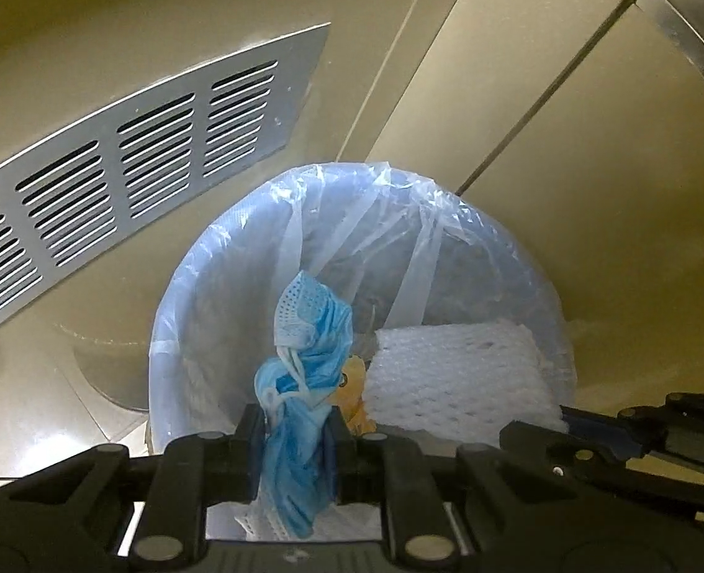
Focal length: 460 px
Query: What is the distance between the camera and the spot at (395,276)? Say it as you would aloud.
Result: thirty-one centimetres
Query: Give me the depth of the spot at (403,311). Say it as you would aloud.
Result: thirty-three centimetres
Query: How big is the depth gap between the spot at (361,136) and the spot at (159,142)? Say it as you would aloud.
Result: fifteen centimetres
Query: Between the spot at (395,276) and the spot at (361,136), how far is it? Say it as you would aloud.
Result: ten centimetres
Query: which one is more distant the spot at (488,478) or the spot at (549,269)
Result: the spot at (549,269)
Query: depth of the spot at (501,504)
Say it as you would aloud.
Result: seven centimetres
